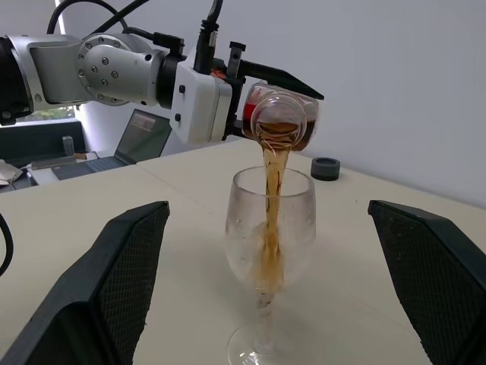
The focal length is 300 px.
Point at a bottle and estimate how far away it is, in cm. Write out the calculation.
Pixel: (279, 115)
Opposite edges: (244, 109), (314, 130)
Size in pixels = sqrt((314 - 244)^2 + (130 - 109)^2) = 73 px
True size: about 5.2 cm
Depth = focal length * true size / size in pixels = 300 * 5.2 / 73 = 21.4 cm
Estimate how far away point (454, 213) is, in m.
0.492
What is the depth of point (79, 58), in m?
0.248
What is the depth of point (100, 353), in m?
0.061
